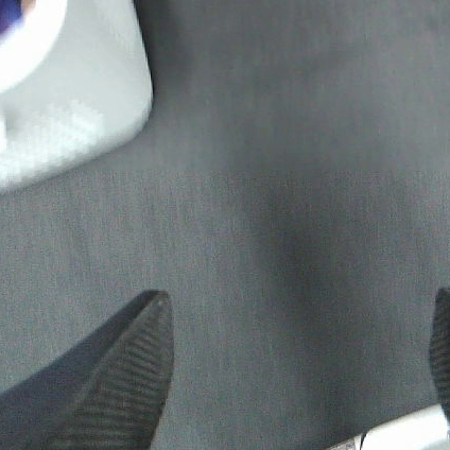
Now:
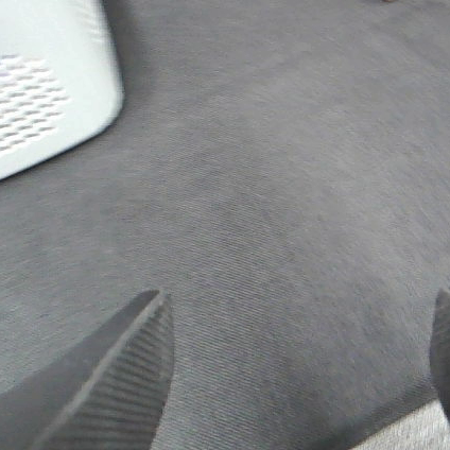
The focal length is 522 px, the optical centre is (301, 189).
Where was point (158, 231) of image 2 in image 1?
[195, 243]
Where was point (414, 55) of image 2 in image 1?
out of view
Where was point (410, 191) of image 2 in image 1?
[434, 229]
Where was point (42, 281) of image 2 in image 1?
[90, 282]
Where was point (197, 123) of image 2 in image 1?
[234, 125]
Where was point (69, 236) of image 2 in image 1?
[111, 238]
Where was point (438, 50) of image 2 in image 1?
out of view
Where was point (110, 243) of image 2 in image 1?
[150, 250]
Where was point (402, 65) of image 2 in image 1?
out of view
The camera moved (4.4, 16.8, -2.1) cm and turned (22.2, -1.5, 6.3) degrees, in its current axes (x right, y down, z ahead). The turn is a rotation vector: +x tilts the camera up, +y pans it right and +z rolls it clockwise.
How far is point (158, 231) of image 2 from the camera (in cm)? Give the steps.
Match in image 1: (195, 243)
Lens distortion: small
Without the rotation = (195, 243) rotated by (-22.2, 1.5, -6.3) degrees = (216, 479)
Disparity in y = 479 - 231 = 248 px
Pixels from centre = 479 - 189 = 290 px
Depth = (focal length * move down - pixels from centre * move ahead) / disparity = (522 * 16.8 - 290 * (-2.1)) / 248 = (8769.6 - (-609)) / 248 = 9378.6 / 248 = 37.8 cm
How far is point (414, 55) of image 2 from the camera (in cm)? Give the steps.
Match in image 1: out of view, so can't triangulate
Depth by eye ~ 44.7 cm
